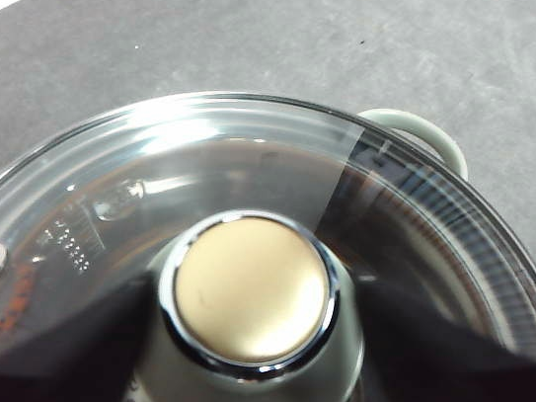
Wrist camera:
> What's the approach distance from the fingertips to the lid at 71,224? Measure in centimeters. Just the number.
6.5
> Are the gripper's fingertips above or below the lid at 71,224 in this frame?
below
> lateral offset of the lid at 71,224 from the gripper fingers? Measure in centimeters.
left: 8.0
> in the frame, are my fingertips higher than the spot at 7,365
yes
